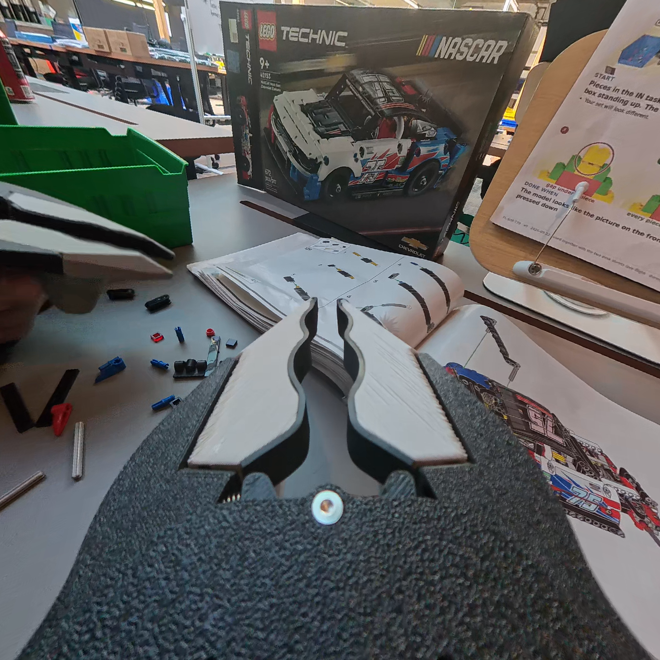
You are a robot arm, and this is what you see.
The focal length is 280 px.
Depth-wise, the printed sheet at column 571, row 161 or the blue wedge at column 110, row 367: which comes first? blue wedge
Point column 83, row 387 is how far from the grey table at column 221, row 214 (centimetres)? 36.1
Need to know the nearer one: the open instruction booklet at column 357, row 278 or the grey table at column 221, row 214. open instruction booklet
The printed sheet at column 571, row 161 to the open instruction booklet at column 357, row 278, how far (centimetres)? 24.3
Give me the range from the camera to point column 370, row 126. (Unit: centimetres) 39.2
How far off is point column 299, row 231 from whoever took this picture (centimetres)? 46.4
